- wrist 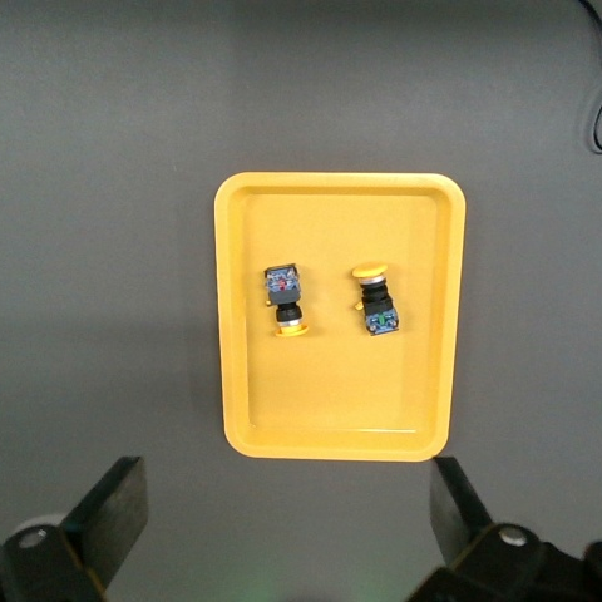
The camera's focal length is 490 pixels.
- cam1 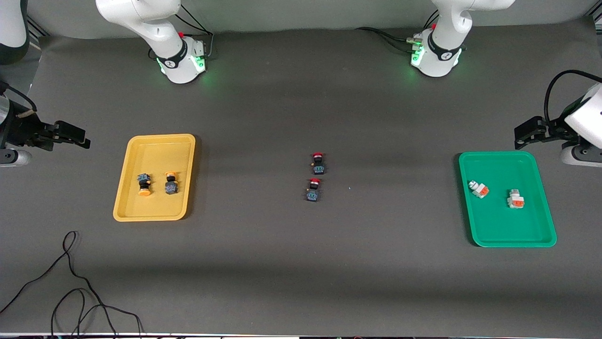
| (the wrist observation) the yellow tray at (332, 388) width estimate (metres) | 0.265 |
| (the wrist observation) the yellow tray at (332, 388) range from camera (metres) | 0.588 |
